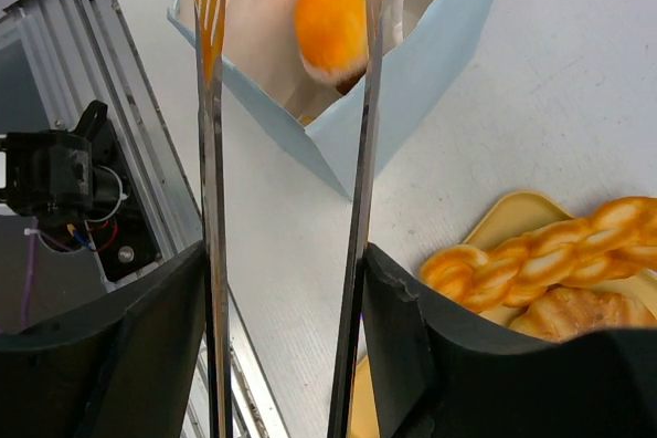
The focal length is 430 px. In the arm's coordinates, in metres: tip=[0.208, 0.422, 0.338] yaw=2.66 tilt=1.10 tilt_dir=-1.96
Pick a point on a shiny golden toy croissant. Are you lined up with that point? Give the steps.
Shiny golden toy croissant: at (606, 246)
Where the gripper would land if lowered vertically: (354, 277)
Gap right in the picture ≈ 0.224 m
Gap up in the picture ≈ 0.025 m
Picture right, in the arm's axes = (cos(yaw), sin(yaw)) = (cos(2.66), sin(2.66)) = (-0.886, 0.463)
Picture up, in the arm's axes = (-sin(yaw), cos(yaw)) = (-0.463, -0.886)
Move = gap right · picture right + gap up · picture up = 0.224 · (-0.886, 0.463) + 0.025 · (-0.463, -0.886) = (-0.210, 0.082) m
Goal = tip + move = (0.208, 0.422) + (-0.210, 0.082) = (-0.002, 0.504) m
Length of the move = √((-0.210)² + 0.082²) = 0.225 m
Lined up (within 0.02 m)? 0.225 ≥ 0.02, so no
